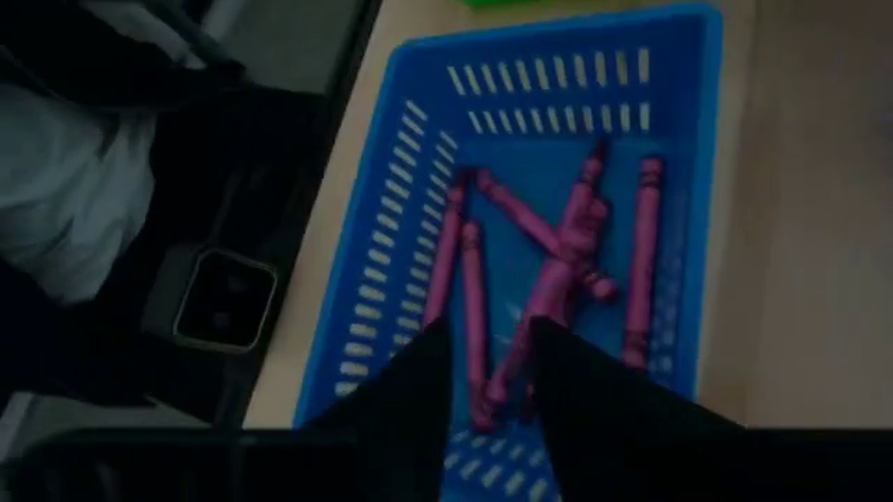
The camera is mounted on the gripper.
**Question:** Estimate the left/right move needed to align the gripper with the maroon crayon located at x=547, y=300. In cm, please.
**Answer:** right: 2.5 centimeters

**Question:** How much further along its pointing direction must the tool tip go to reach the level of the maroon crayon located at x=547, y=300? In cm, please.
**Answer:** 5.5 centimeters

